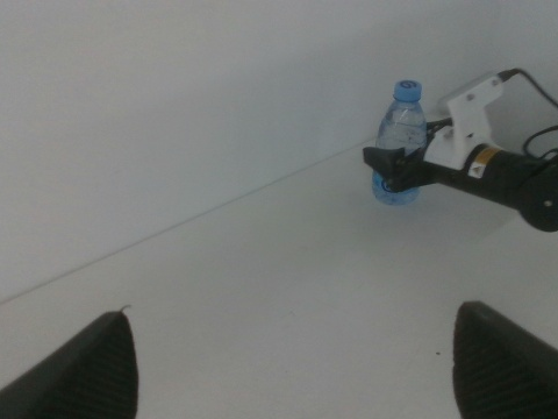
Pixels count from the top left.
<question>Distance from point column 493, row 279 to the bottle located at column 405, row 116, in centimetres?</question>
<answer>21.6</answer>
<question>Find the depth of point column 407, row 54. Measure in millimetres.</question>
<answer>792</answer>
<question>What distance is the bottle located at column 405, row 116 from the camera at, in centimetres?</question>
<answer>63.8</answer>
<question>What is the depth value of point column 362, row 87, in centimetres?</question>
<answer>77.5</answer>
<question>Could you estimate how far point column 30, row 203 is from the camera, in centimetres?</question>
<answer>57.4</answer>
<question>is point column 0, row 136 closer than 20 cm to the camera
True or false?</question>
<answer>False</answer>
